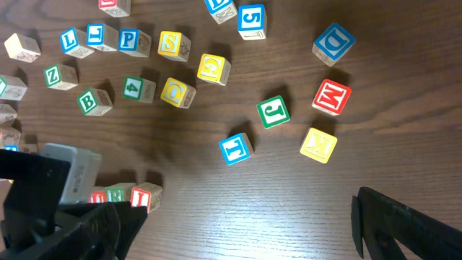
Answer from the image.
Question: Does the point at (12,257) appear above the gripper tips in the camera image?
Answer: no

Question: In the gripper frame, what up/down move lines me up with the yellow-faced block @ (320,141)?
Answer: down by 4.5 cm

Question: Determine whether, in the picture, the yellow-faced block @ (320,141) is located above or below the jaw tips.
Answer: above

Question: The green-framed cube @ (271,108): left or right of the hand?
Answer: right

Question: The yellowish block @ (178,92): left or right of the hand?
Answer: left

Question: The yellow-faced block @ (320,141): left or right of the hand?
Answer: right

